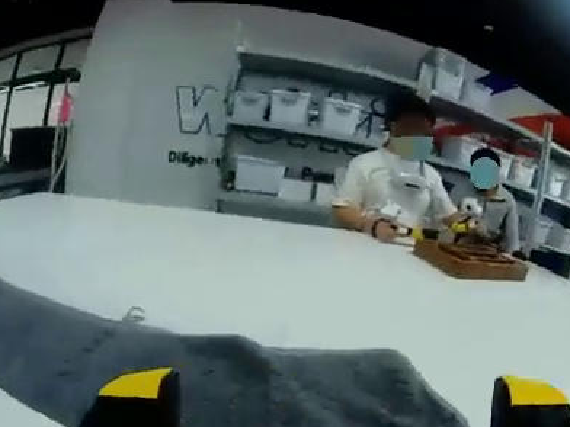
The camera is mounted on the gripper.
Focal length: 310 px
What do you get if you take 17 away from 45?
Taking 17 away from 45 leaves 28.
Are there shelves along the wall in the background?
Yes, there are.
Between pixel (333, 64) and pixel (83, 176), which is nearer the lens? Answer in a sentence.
The closer one is pixel (333, 64).
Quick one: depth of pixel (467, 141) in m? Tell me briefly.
2.31 m.
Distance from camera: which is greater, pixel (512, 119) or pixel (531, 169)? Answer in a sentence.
Pixel (512, 119) is further.
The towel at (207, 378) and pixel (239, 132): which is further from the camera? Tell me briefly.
Looks like pixel (239, 132).
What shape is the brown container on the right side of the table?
It is a rectangular, shallow box shape.
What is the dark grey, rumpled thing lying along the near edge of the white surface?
It is a piece of cloth or fabric.
